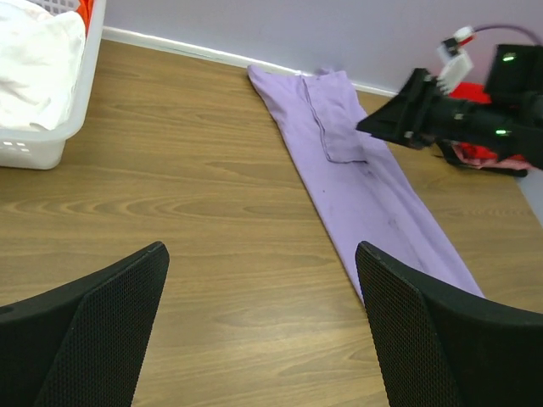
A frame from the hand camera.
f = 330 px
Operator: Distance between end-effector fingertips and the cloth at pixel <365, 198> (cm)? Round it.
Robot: 45
